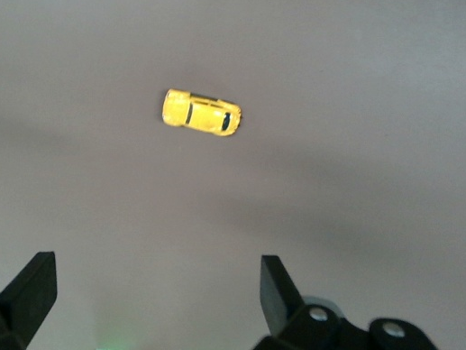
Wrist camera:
Ignoring sideways offset, the yellow beetle car at pixel column 201, row 113 is ahead of the fingertips along the gripper's pointing direction by 29.9 centimeters.
Laterally, the yellow beetle car at pixel column 201, row 113 lies away from the gripper tips by 3.6 centimeters to the right.
In my own camera frame, to point at the yellow beetle car at pixel column 201, row 113 I have to go up.
